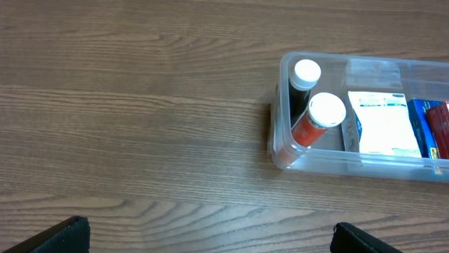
1. Should the end effector go left or right so it's aligned with the dark bottle?
right
2. How far is the fingertip position from the blue box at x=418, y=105 (mm)? Roughly is fine. Just the number.
396
3. Going 100mm along the direction the fingers point: short of the dark bottle still?
yes
